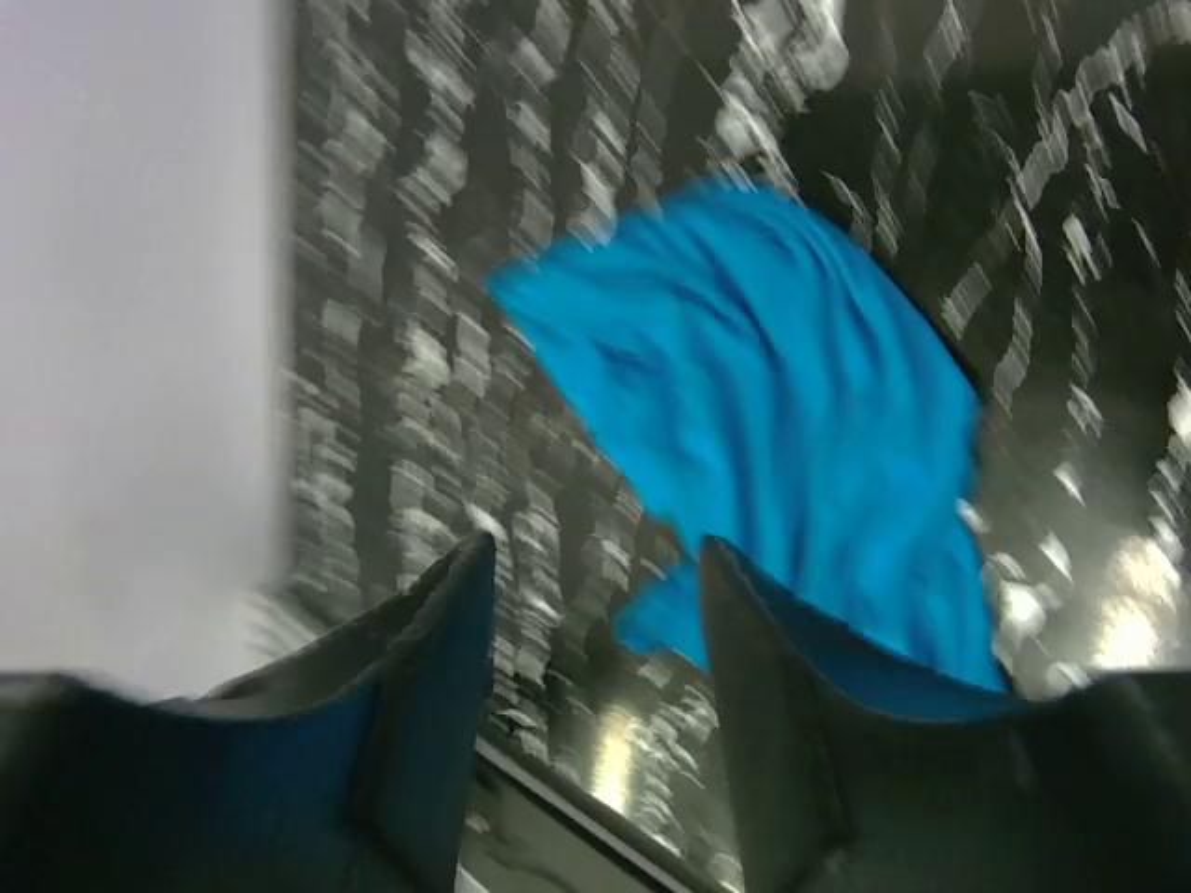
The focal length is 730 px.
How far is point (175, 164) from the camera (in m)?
0.649
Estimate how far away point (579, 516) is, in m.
0.492
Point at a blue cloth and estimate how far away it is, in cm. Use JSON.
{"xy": [784, 410], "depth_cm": 36.8}
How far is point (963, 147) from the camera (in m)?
0.316
